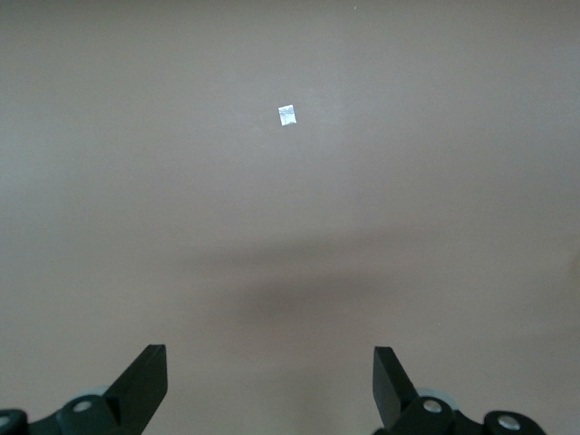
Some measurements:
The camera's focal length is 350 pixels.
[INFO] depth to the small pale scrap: 0.571 m
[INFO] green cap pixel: not visible
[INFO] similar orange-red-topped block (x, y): no similar orange-red-topped block visible
